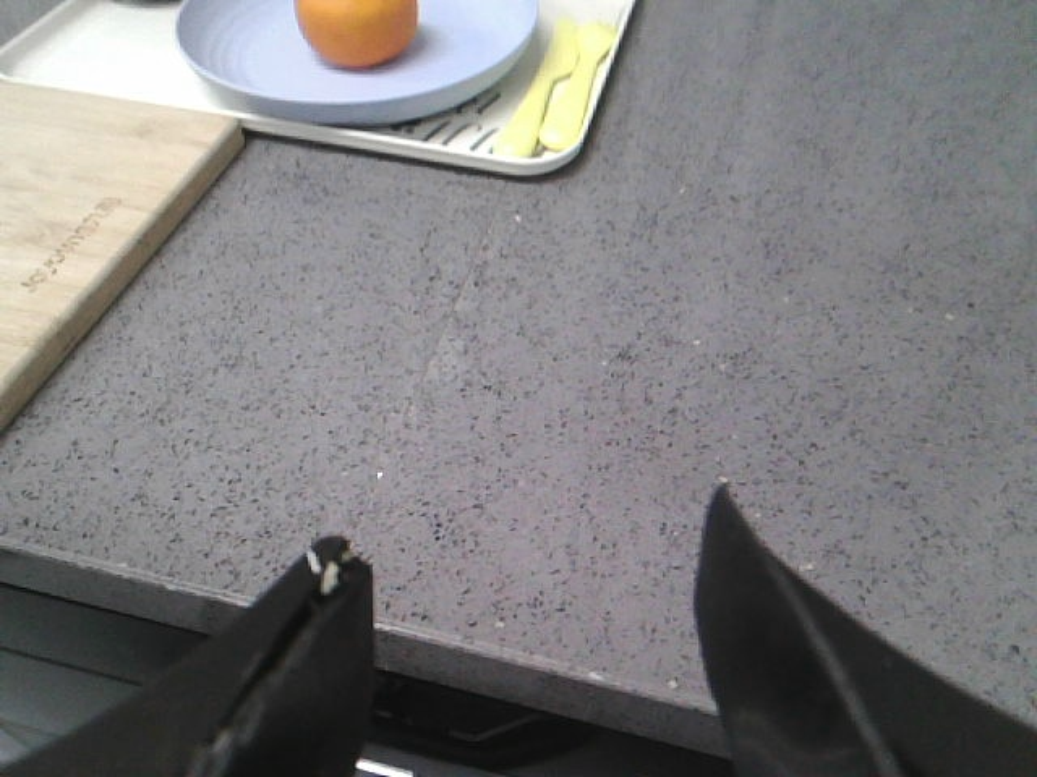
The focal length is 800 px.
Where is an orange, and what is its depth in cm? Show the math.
Location: (358, 33)
Edges: (302, 33), (415, 33)
Span in the image = 415 - 302 = 113 px
True span: about 6.8 cm
Distance from the camera = focal length * true span / span in the image = 800 * 6.8 / 113 = 48.1 cm
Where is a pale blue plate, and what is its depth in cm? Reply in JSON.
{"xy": [247, 47], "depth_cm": 53.1}
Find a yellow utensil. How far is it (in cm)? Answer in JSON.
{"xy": [516, 141], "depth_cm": 45.2}
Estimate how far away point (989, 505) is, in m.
0.306
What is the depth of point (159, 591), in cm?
28.8
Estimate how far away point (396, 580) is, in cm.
28.5
